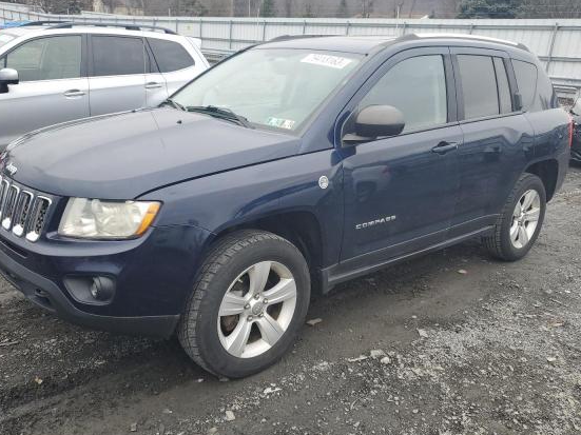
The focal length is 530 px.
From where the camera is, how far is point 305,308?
3.13 m

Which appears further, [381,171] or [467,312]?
[467,312]

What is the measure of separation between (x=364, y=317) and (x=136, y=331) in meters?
1.70

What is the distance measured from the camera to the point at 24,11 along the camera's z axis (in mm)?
45680

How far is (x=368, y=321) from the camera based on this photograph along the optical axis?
3647 millimetres

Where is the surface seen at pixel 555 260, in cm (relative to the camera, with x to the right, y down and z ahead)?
(244, 40, 495)

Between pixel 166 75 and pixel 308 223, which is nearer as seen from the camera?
pixel 308 223

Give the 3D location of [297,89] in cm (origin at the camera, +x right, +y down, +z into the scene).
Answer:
(5, -82, 337)

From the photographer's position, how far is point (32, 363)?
296 centimetres

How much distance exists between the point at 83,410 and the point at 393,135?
230 centimetres

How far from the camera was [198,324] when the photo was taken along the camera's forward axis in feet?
8.67

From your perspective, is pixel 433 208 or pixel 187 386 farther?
pixel 433 208

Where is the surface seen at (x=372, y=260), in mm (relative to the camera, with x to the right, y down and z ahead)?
(535, 281, 3466)

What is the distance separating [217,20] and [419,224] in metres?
23.3

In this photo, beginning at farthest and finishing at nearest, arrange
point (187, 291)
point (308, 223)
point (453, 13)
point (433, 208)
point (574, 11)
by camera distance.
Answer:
point (453, 13) → point (574, 11) → point (433, 208) → point (308, 223) → point (187, 291)

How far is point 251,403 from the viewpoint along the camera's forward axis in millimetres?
2770

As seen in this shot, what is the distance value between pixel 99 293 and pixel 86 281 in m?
0.10

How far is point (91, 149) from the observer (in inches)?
110

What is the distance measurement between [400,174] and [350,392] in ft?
4.47

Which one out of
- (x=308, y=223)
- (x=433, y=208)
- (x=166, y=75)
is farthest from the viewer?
(x=166, y=75)

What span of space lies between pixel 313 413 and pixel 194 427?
0.60 meters

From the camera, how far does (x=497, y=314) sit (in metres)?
3.89

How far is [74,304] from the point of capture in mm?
2472
